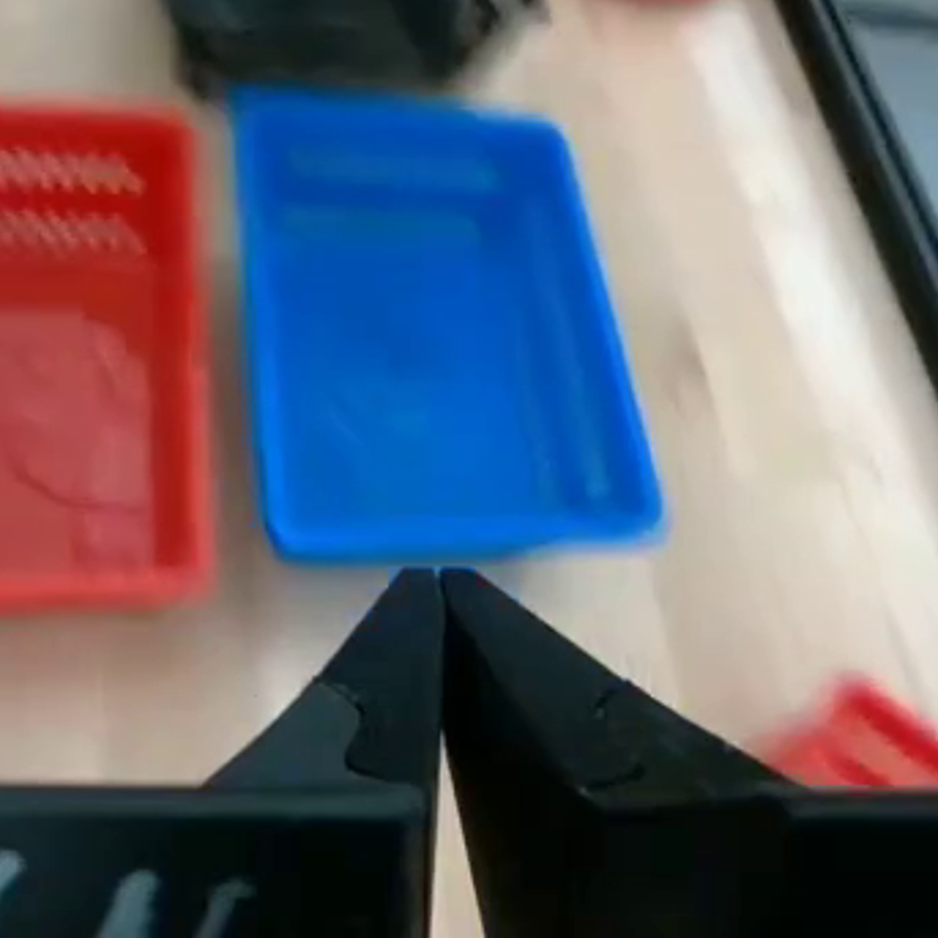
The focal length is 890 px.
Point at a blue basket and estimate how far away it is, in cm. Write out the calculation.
Pixel: (449, 436)
Opposite edges: (250, 331), (608, 307)
Apparent size = √((608 − 250)² + (331 − 307)²) = 359 px
Real size ≈ 11.5 cm
Distance from the camera = focal length × real size ÷ apparent size = 890 × 11.5 ÷ 359 = 28.5 cm
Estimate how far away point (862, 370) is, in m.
0.377
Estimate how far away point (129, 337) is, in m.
0.298
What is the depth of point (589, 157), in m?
0.395
